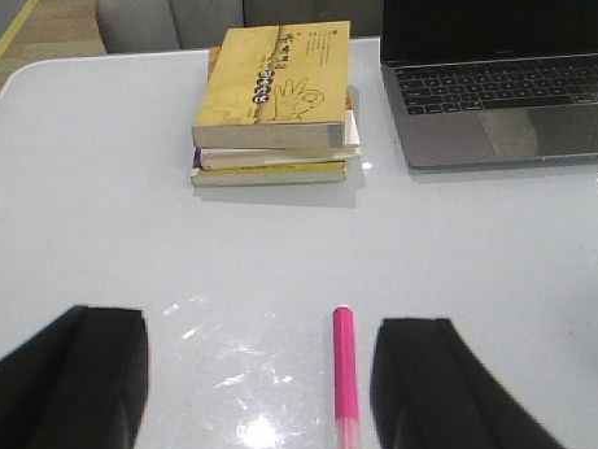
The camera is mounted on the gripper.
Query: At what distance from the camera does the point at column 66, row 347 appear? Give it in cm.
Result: The camera is 9.3cm from the point at column 66, row 347.
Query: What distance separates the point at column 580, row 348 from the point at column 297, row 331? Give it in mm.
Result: Straight line: 203mm.
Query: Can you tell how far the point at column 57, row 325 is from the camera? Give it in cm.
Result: I'd estimate 9.6cm.
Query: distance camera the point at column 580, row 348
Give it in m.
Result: Approximately 0.472m.
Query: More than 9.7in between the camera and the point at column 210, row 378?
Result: yes
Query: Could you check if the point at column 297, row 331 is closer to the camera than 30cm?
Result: no
